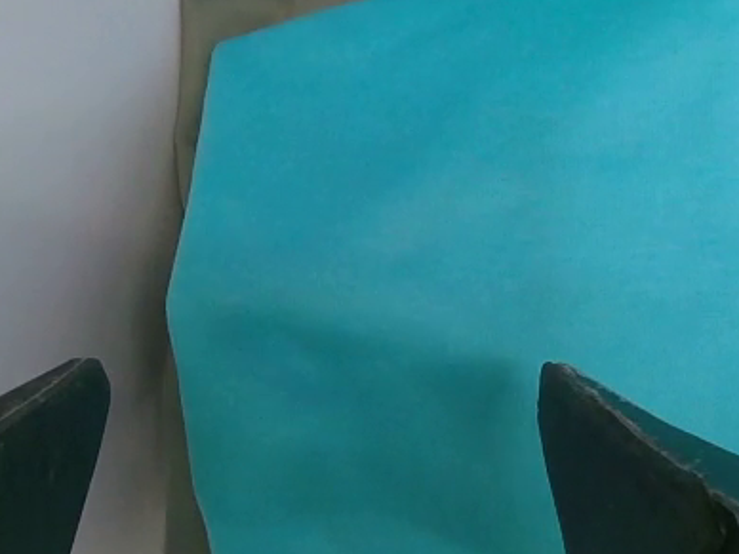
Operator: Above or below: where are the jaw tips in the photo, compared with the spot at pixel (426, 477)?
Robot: In the photo, the jaw tips are above the spot at pixel (426, 477).
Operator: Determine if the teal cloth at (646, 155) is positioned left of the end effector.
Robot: no
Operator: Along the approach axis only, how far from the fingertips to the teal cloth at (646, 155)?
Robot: 6.5 cm more.
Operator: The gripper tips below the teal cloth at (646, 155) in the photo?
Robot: Yes.
